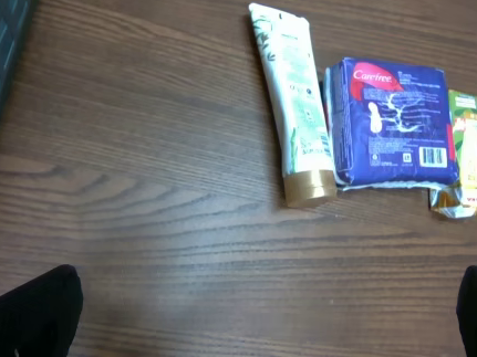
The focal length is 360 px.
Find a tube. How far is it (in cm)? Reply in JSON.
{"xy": [280, 29], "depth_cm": 36.7}
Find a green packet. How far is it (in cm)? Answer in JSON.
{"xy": [463, 200], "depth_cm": 36.7}
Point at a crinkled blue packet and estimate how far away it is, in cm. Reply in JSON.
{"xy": [386, 96], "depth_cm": 34.8}
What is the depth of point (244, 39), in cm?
38.6
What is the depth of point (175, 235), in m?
0.321
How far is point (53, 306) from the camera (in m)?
0.083
